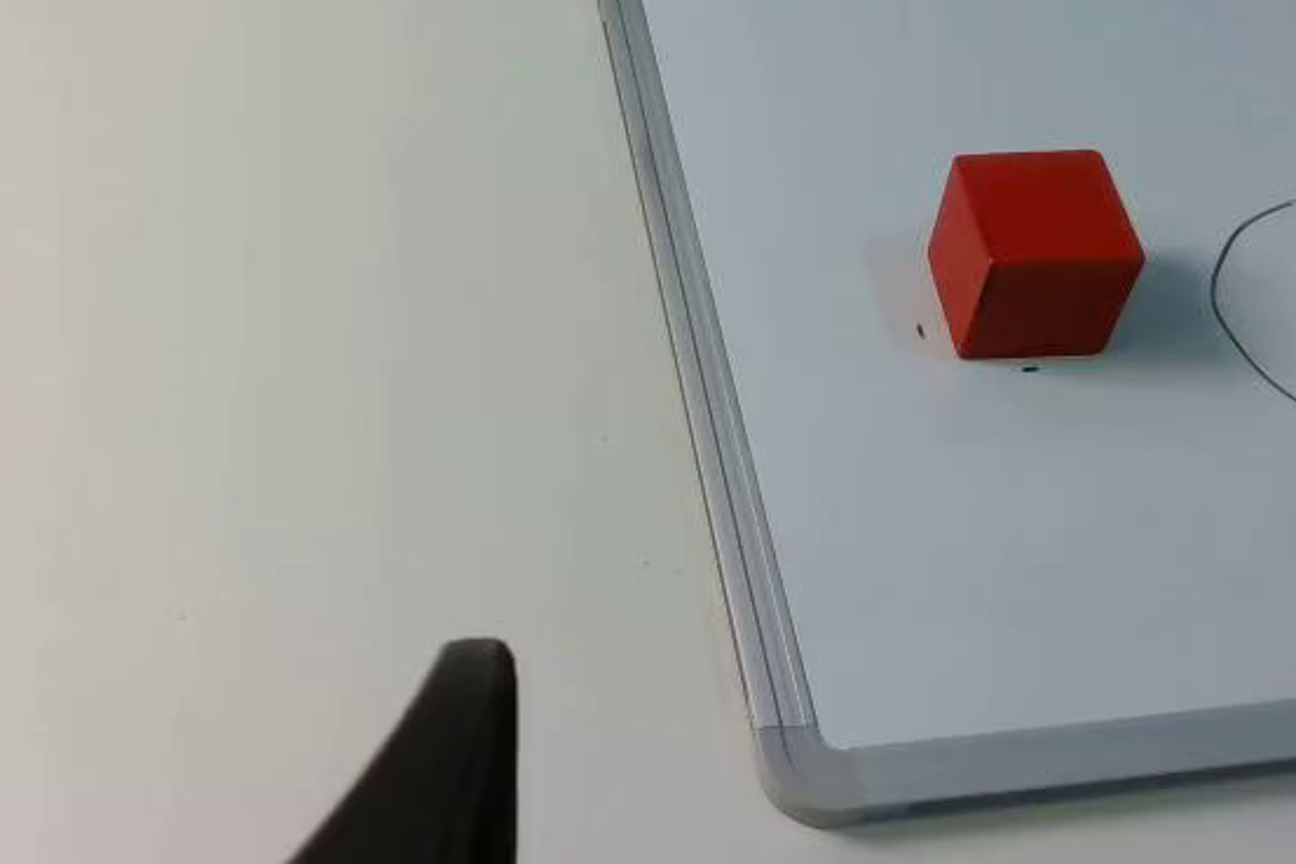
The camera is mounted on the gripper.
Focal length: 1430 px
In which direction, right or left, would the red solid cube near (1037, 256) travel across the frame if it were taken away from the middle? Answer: right
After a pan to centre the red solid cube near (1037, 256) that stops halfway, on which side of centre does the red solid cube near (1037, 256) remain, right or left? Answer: right
